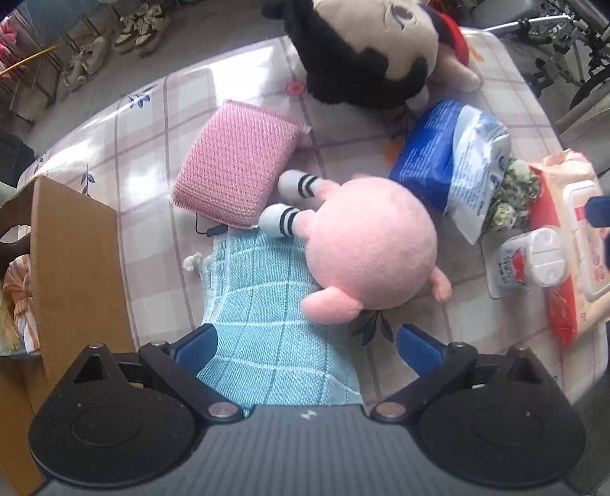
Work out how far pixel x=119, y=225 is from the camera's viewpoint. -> It's roughly 26.3 cm from the lens.
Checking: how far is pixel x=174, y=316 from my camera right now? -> Looks like 24.6 cm.
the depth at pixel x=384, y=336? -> 23.1 cm.
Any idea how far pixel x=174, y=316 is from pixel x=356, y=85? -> Approximately 25.7 cm.
